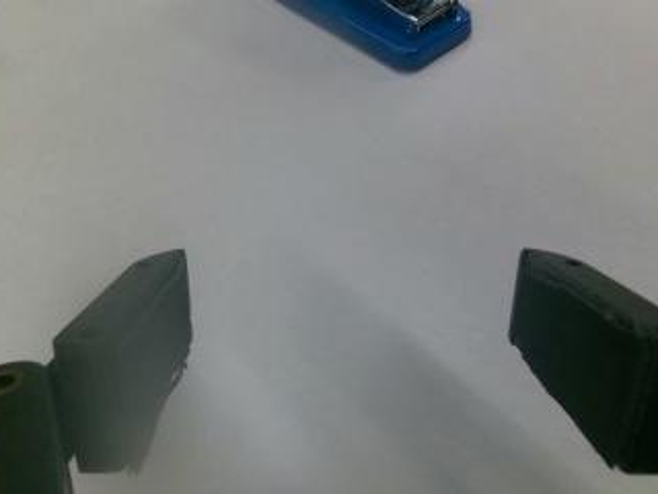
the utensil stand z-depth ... not in the image
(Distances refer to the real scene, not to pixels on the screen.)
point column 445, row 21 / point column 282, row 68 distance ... 3.2 in
